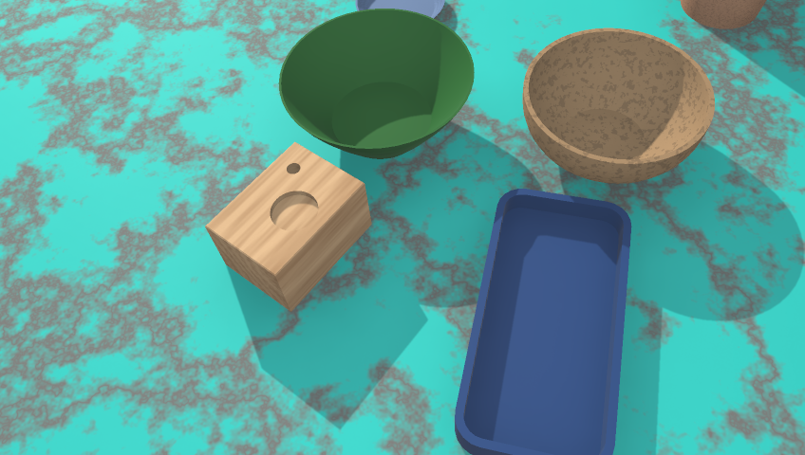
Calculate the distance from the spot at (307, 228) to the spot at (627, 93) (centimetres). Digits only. 19.1
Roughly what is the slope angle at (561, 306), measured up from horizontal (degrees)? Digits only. 0
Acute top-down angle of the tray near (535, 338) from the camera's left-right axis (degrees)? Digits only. 76
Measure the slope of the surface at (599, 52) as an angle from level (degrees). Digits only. 75
